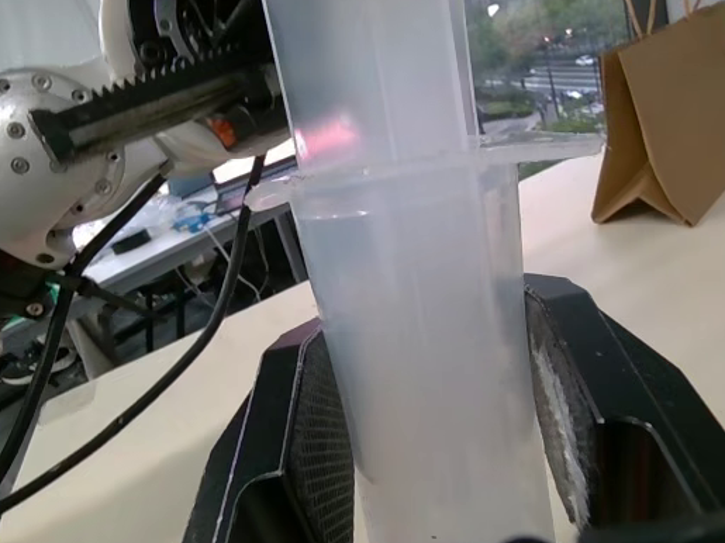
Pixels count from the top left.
**Give the depth of the surface at x=211, y=76 relative to the camera. In centimeters, please. Answer in JSON.**
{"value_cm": 12.6}

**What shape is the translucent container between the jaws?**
Cylindrical

**The surface at x=325, y=231 — depth? In centimeters, please. Answer in JSON.**
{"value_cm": 8.3}

**i need the depth for the surface at x=339, y=339
In centimeters, please. Answer in JSON.**
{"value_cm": 8.7}

**I'd like the distance from the camera to the spot seen at x=420, y=365. In centimeters, please. Answer in JSON.**
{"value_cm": 8.2}

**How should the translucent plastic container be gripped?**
Gently, without squeezing hard

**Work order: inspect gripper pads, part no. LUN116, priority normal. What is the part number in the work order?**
LUN116

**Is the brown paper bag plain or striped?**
Plain

